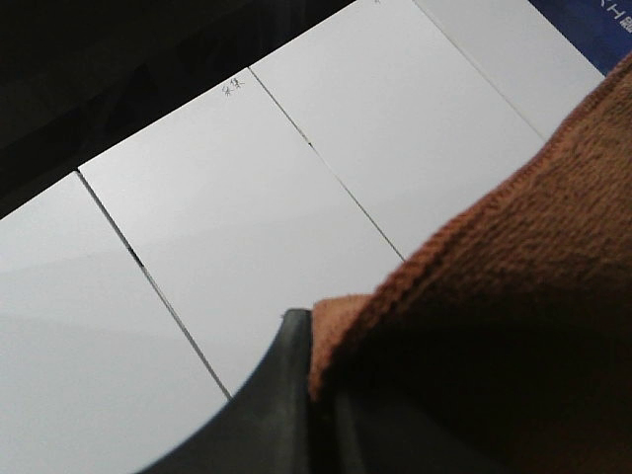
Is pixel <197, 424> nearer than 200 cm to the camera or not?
yep
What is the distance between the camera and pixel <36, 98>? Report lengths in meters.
approx. 2.462 m
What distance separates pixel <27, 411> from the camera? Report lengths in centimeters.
approx. 78.0 cm
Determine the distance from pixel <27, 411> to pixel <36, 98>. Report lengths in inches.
approx. 83.6 in
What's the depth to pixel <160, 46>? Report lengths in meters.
approx. 2.654 m
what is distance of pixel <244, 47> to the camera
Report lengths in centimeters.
approx. 298.1 cm
